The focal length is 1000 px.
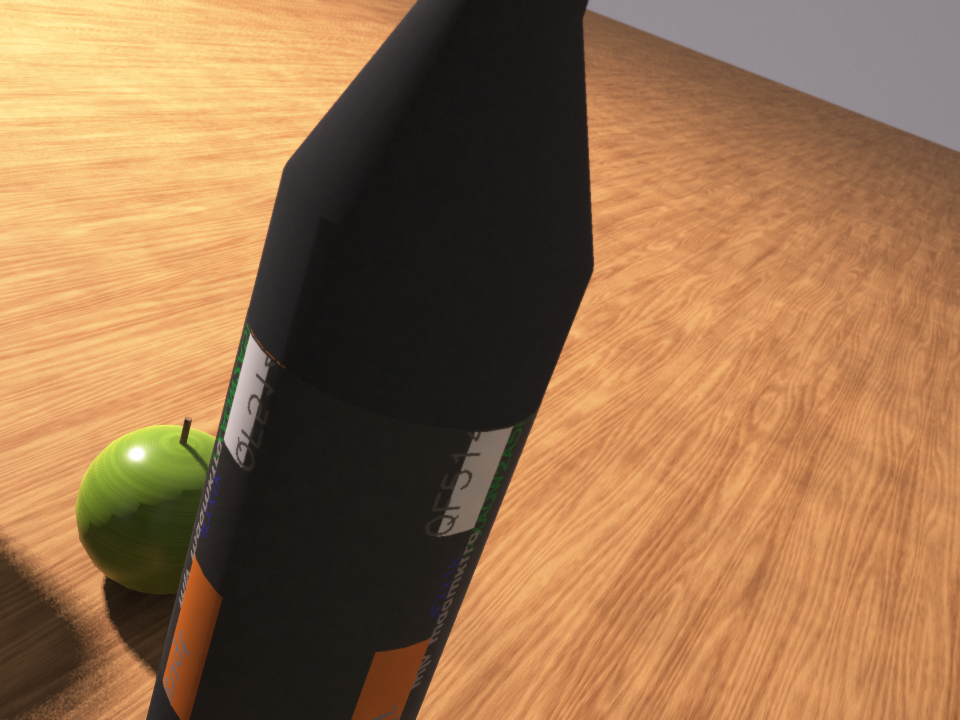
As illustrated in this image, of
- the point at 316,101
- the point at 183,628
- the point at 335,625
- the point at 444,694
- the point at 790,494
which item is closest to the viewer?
the point at 335,625

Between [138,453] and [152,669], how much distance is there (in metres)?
0.072

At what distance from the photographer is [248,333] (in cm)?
23.2

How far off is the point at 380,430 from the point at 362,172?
5.5 centimetres

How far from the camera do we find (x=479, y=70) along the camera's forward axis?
0.200 meters

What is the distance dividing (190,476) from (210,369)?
0.187 m

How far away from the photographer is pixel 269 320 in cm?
22.2

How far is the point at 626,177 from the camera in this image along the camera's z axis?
132.2 centimetres

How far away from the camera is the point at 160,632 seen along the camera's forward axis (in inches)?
13.54

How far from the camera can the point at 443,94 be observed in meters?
0.201

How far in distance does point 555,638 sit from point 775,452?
302 millimetres

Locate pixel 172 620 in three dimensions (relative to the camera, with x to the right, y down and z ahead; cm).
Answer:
(-8.4, 7.1, 27.2)

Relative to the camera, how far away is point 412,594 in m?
0.241

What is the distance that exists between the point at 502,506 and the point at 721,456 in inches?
7.71

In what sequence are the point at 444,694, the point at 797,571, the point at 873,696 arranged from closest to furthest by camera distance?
the point at 444,694, the point at 873,696, the point at 797,571

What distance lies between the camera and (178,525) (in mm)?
331

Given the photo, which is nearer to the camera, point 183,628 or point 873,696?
point 183,628

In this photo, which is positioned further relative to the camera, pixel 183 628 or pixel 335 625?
pixel 183 628

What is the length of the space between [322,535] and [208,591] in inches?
1.66

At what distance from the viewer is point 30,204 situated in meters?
0.628

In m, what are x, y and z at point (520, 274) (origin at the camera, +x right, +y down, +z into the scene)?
(0.008, -0.018, 0.207)

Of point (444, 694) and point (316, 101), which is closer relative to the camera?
point (444, 694)

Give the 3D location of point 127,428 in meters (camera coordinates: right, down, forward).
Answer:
(-0.158, 0.031, 0.446)
